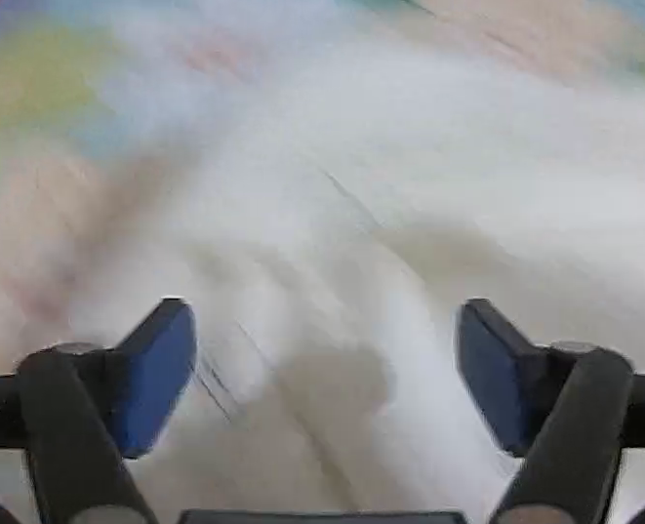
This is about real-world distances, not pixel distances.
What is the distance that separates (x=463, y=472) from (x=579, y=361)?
0.138 metres

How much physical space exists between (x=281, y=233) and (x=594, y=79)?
0.173 m

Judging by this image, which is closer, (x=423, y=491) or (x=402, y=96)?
(x=423, y=491)

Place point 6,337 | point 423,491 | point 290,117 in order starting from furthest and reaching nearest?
point 290,117 > point 6,337 > point 423,491

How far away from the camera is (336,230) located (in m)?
0.293

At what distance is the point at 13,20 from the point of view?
0.395 meters

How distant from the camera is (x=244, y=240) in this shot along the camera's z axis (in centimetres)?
29.5

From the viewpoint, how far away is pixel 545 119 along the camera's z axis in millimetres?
323

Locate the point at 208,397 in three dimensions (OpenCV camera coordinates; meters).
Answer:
(-0.040, 0.048, 0.254)

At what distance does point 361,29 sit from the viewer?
0.370m

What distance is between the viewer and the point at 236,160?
321mm

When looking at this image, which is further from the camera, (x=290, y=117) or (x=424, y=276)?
(x=290, y=117)

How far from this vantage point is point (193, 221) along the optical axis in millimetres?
302

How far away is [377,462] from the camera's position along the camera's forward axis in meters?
0.236

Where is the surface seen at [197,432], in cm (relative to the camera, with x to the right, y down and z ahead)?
(-4.2, 5.9, 24.5)

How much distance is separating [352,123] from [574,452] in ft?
0.868

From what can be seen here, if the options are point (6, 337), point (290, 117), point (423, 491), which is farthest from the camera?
point (290, 117)

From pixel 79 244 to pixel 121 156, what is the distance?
0.051 meters

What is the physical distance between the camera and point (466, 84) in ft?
1.118

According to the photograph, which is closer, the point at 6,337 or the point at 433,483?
the point at 433,483

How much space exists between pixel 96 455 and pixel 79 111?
0.982ft

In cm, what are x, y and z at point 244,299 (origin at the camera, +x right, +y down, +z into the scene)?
(-2.9, 1.4, 27.8)

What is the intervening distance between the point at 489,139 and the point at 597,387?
23.7cm
